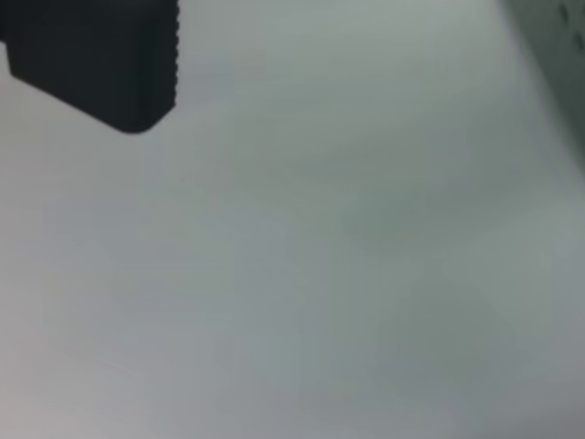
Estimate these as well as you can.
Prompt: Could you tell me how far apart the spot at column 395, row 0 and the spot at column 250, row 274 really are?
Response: Straight line: 4.3 in.

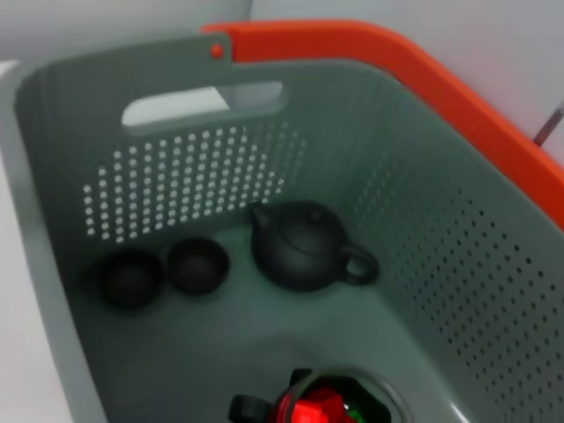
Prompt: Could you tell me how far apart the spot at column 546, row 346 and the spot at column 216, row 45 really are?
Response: Straight line: 10.5 in.

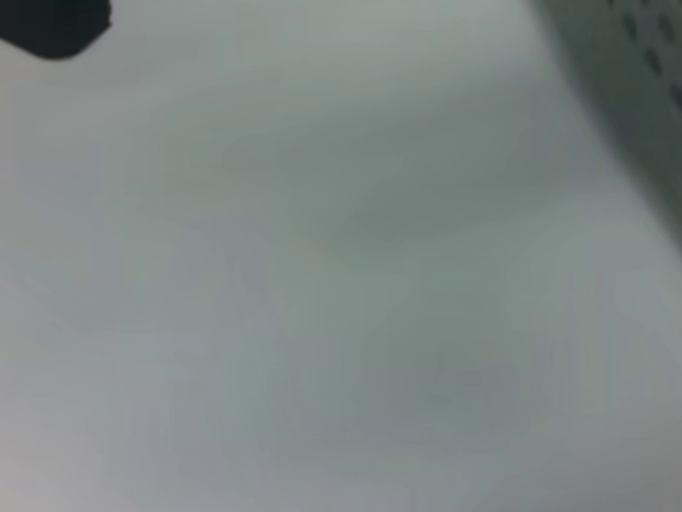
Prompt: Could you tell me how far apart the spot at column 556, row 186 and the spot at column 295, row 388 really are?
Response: Straight line: 3.2 in.

